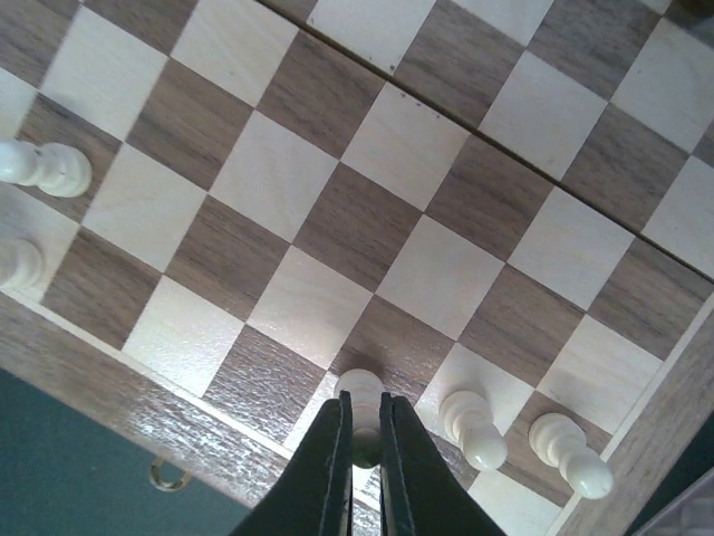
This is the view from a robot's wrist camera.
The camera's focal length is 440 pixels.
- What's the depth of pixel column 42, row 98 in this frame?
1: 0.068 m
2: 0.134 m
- 2
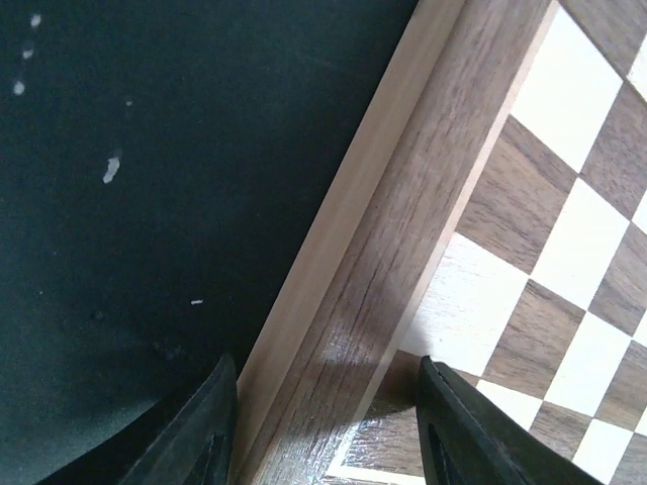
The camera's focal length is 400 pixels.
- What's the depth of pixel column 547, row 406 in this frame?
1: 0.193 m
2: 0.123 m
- 2
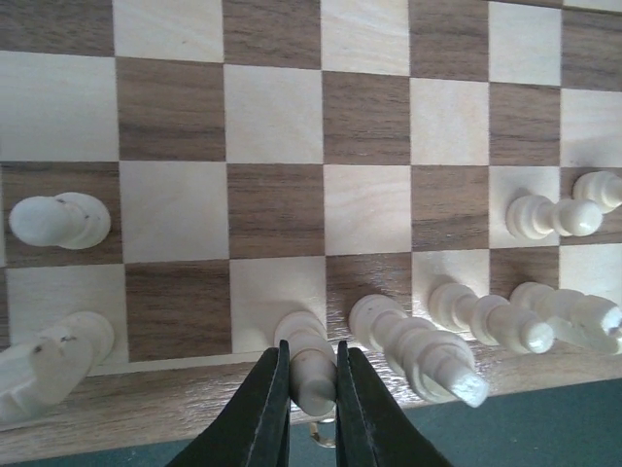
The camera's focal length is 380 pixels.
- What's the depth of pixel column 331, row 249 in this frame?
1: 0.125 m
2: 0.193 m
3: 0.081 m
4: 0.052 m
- 1
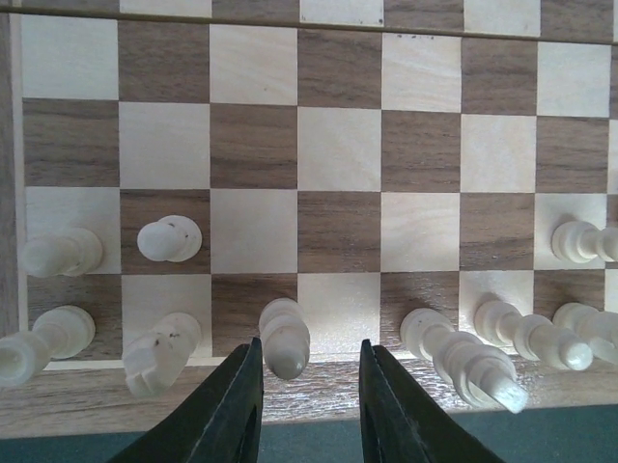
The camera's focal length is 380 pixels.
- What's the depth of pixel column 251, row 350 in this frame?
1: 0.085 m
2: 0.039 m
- 1
